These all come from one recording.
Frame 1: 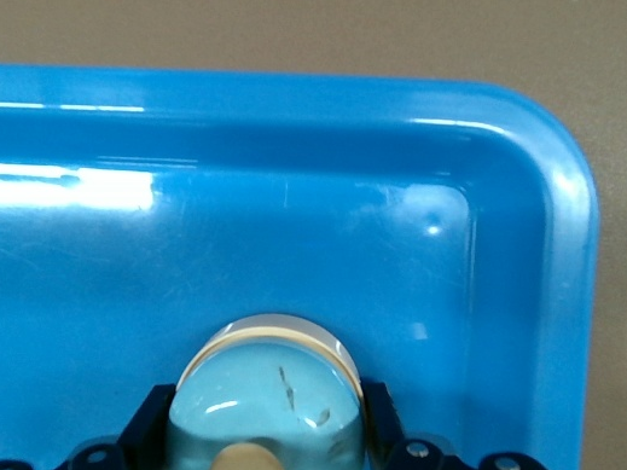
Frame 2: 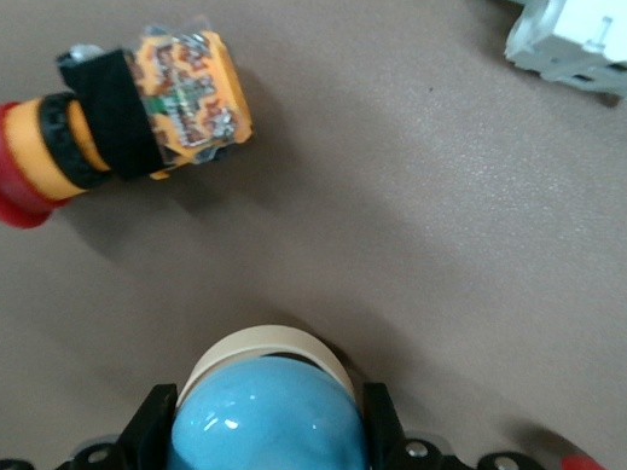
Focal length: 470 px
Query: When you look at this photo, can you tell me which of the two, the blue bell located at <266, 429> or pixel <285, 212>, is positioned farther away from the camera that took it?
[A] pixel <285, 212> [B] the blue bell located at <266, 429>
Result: A
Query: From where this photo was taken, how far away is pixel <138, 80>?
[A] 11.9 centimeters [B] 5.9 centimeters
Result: A
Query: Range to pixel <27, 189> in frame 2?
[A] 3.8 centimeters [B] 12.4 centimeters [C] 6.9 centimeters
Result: B
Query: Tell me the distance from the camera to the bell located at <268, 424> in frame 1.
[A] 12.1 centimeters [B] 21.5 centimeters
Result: A
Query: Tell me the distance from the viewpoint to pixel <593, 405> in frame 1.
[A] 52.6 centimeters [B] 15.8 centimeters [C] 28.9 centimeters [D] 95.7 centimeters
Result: B
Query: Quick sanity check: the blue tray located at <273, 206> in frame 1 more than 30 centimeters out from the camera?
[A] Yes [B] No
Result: B
